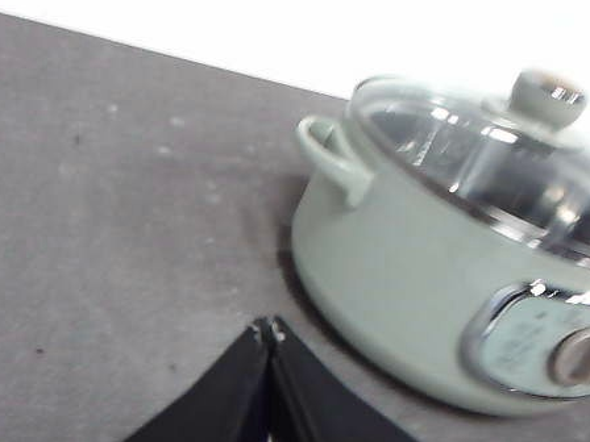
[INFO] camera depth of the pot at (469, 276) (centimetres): 33
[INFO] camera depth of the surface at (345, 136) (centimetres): 39
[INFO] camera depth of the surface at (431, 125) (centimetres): 49
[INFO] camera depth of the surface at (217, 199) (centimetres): 52
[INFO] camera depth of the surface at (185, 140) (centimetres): 59
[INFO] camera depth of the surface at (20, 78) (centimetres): 58
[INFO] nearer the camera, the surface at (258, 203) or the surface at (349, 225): surface at (349, 225)
